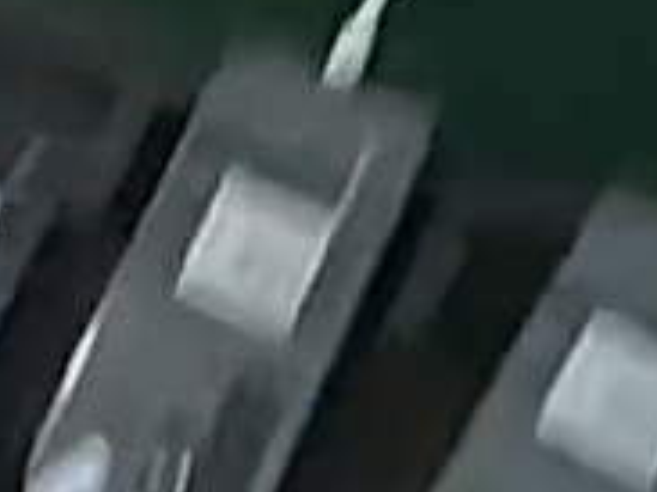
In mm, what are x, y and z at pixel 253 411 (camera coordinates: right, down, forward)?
(-24, 52, 663)

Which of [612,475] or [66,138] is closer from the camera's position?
[612,475]

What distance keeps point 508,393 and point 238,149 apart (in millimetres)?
121

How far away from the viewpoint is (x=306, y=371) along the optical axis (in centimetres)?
66.9

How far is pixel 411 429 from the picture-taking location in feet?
2.188

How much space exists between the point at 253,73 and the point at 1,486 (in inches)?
6.31

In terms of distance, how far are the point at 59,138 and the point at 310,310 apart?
0.110 metres

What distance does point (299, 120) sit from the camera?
695 mm

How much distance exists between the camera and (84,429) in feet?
2.196

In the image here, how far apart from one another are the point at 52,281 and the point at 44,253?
0.42 inches

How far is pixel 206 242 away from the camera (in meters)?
0.683

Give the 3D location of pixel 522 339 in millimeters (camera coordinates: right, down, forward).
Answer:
(63, 30, 672)

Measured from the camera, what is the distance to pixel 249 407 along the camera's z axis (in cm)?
66.3

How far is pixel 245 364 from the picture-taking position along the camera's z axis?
668 millimetres

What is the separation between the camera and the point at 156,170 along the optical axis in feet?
2.289

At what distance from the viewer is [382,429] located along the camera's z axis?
0.667 metres

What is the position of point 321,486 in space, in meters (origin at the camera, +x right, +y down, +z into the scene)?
(-0.002, 0.076, 0.659)

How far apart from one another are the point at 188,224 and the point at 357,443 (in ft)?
0.302
